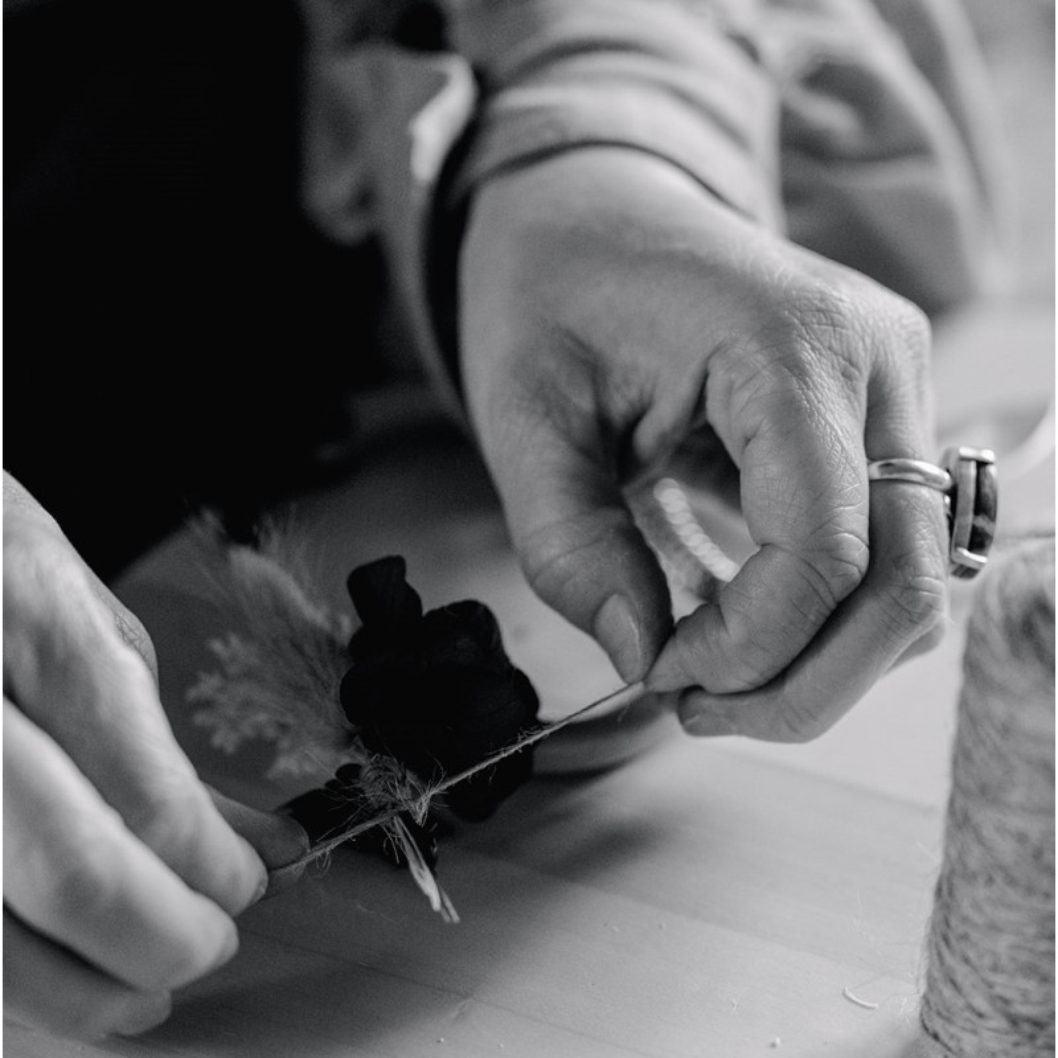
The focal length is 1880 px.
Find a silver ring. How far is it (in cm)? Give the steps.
Location: (959, 500)
Endpoints: (921, 459), (991, 548)
Apparent size = sqrt((991 - 921)^2 + (548 - 459)^2) = 113 px
Actual size: about 1.8 cm
Depth = focal length * actual size / apparent size = 1880 * 1.8 / 113 = 29.9 cm
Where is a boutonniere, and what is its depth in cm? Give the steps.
Location: (370, 702)
Endpoints: (222, 586), (500, 800)
Apparent size = sqrt((500 - 222)^2 + (800 - 586)^2) = 351 px
Actual size: about 5.5 cm
Depth = focal length * actual size / apparent size = 1880 * 5.5 / 351 = 29.5 cm
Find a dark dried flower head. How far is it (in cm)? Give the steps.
Location: (437, 687)
Endpoints: (360, 568), (505, 795)
Apparent size = sqrt((505 - 360)^2 + (795 - 568)^2) = 269 px
Actual size: about 4.1 cm
Depth = focal length * actual size / apparent size = 1880 * 4.1 / 269 = 28.7 cm
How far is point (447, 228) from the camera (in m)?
0.37
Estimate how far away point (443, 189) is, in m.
0.38
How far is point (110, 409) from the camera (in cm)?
38.6
